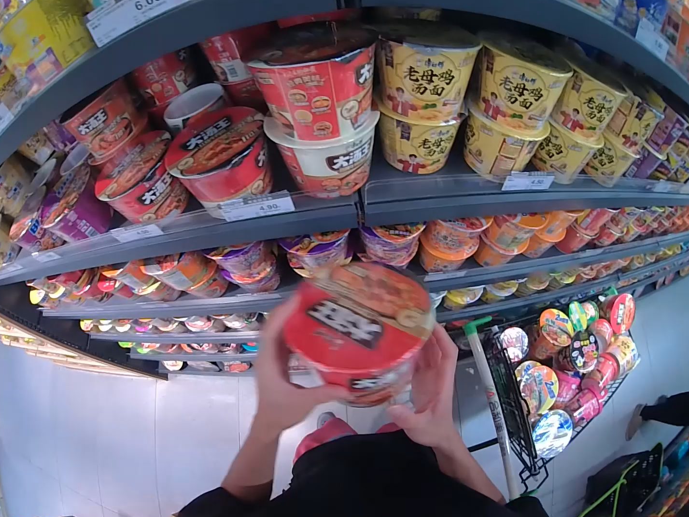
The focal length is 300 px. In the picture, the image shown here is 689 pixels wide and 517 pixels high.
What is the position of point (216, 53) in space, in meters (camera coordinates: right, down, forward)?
(-0.201, -0.339, 0.372)

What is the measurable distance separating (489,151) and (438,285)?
14.58 inches

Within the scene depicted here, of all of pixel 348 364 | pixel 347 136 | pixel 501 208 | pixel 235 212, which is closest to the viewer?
pixel 348 364

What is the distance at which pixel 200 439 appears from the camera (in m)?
1.385

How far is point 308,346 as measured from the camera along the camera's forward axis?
259mm

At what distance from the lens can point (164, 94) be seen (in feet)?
1.378

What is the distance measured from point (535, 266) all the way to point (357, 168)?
633 millimetres

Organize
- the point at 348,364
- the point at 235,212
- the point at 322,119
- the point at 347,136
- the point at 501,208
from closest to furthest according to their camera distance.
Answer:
the point at 348,364, the point at 322,119, the point at 347,136, the point at 235,212, the point at 501,208

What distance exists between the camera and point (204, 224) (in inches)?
16.53

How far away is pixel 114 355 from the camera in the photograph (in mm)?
1079

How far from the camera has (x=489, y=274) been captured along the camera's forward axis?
694 mm

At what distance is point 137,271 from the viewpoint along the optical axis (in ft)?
1.745

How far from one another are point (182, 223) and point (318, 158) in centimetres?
23.6

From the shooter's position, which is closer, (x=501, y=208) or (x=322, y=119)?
(x=322, y=119)

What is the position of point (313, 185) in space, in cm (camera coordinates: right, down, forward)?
(-4.1, -9.7, 38.6)

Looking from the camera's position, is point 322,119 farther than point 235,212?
No

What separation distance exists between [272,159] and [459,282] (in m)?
0.514

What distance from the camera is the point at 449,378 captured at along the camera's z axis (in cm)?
31.1

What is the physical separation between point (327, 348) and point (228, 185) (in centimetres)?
23.8

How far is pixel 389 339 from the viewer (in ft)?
0.822

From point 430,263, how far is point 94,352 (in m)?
1.452

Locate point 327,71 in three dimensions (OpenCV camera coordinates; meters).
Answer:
(-0.012, -0.169, 0.231)

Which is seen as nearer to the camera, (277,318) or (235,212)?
(277,318)
